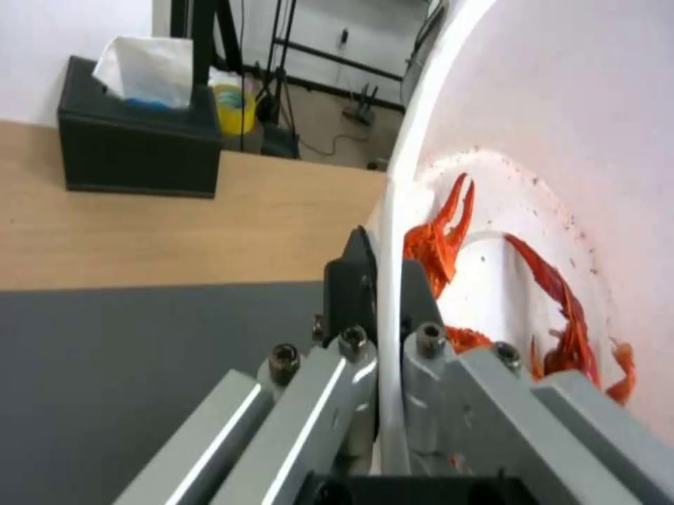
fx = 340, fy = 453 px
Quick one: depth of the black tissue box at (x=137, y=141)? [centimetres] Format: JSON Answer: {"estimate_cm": 48}
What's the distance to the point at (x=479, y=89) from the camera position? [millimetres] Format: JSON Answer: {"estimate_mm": 181}
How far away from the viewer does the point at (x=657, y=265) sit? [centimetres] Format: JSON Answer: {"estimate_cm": 18}
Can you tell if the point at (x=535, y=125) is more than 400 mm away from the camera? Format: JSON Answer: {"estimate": false}
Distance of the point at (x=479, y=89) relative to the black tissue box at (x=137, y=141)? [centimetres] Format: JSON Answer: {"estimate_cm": 47}
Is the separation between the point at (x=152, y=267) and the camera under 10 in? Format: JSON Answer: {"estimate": false}
